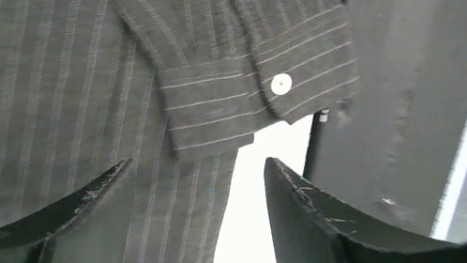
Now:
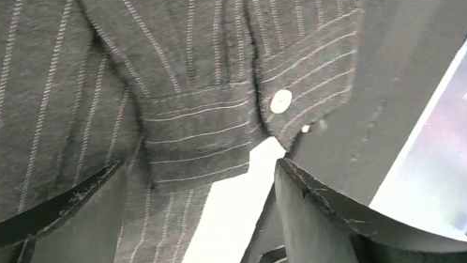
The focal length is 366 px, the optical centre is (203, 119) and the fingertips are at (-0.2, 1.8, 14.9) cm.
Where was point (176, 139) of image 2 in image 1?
[188, 104]
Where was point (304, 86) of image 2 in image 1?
[304, 74]
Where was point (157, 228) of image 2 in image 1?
[185, 193]
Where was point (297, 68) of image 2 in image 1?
[291, 54]
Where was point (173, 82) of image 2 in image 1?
[180, 55]
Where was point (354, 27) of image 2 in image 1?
[340, 21]
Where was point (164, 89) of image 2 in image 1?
[174, 60]
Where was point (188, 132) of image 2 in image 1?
[197, 99]
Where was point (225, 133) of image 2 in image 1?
[227, 102]
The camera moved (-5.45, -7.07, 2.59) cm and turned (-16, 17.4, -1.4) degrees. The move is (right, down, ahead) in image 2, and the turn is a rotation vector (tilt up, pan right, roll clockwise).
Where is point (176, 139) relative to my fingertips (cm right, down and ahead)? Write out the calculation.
Match in image 1: (188, 104)
Lens distortion: small
Without the rotation = (188, 104) rotated by (16, -17.4, 1.4) degrees = (68, -10)
Parallax in y = -10 - 139 = -149 px
Pixels from centre = -10 - 119 = -129 px
Depth = (focal length * move down - pixels from centre * move ahead) / parallax = (366 * (-7.07) - (-129) * 2.59) / (-149) = (-2587.62 - (-334.11)) / (-149) = -2253.51 / (-149) = 15.1 cm
Right of the camera = (x - centre x) * depth / focal length = (176 - 203) * 15.1 / 366 = -1.1 cm
Down from the camera = (y - centre y) * depth / focal length = (139 - 119) * 15.1 / 366 = 0.8 cm
From the fingertips = (right, down, depth) - fingertips = (-1.1, 0.8, 15.1) - (-0.2, 1.8, 14.9) = (-0.9, -1.0, 0.2) cm
Between the fingers? maybe
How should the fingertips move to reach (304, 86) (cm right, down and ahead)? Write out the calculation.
Match in image 1: (304, 74)
Lens distortion: small
Without the rotation = (304, 74) rotated by (16, -17.4, 1.4) degrees = (195, -32)
Parallax in y = -32 - 86 = -118 px
Pixels from centre = -32 - 119 = -151 px
Depth = (focal length * move down - pixels from centre * move ahead) / parallax = (366 * (-7.07) - (-151) * 2.59) / (-118) = (-2587.62 - (-391.09)) / (-118) = -2196.53 / (-118) = 18.6 cm
Right of the camera = (x - centre x) * depth / focal length = (304 - 203) * 18.6 / 366 = 5.1 cm
Down from the camera = (y - centre y) * depth / focal length = (86 - 119) * 18.6 / 366 = -1.7 cm
From the fingertips = (right, down, depth) - fingertips = (5.1, -1.7, 18.6) - (-0.2, 1.8, 14.9) = (5.3, -3.5, 3.7) cm
Between the fingers? no
